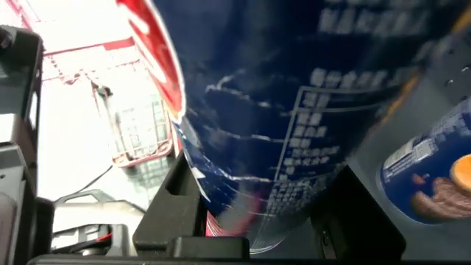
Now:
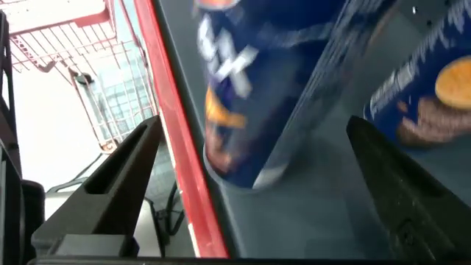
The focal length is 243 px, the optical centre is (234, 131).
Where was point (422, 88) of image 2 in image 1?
[440, 166]
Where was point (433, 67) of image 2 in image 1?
[453, 149]
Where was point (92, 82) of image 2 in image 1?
[111, 94]
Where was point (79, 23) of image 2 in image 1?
[106, 47]
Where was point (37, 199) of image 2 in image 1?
[47, 215]
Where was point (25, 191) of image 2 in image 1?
[38, 207]
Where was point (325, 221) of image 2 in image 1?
out of view
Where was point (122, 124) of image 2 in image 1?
[135, 138]
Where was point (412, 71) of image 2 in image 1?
[431, 146]
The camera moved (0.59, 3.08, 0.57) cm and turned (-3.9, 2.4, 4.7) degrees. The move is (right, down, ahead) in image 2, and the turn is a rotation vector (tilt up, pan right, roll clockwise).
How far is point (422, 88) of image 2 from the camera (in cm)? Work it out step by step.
Match in image 1: (440, 166)
Lens distortion: small
With the camera's turn undone = (440, 166) rotated by (3.9, -2.4, -4.7) degrees = (424, 132)
Shift in y = 132 − 88 = 44 px
Pixels from centre = 132 − 131 = 1 px
Depth = (focal length × move down − pixels from centre × move ahead) ÷ shift = (243 × 3.08 − 1 × 0.57) ÷ 44 = (748.44 − 0.57) ÷ 44 = 747.87 ÷ 44 = 17.0 cm
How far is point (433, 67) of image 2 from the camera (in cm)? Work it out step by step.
Match in image 1: (453, 149)
Lens distortion: small
With the camera's turn undone = (453, 149) rotated by (3.9, -2.4, -4.7) degrees = (435, 115)
Shift in y = 115 − 67 = 48 px
Pixels from centre = 115 − 131 = -16 px
Depth = (focal length × move down − pixels from centre × move ahead) ÷ shift = (243 × 3.08 − (-16) × 0.57) ÷ 48 = (748.44 − (-9.12)) ÷ 48 = 757.56 ÷ 48 = 15.8 cm
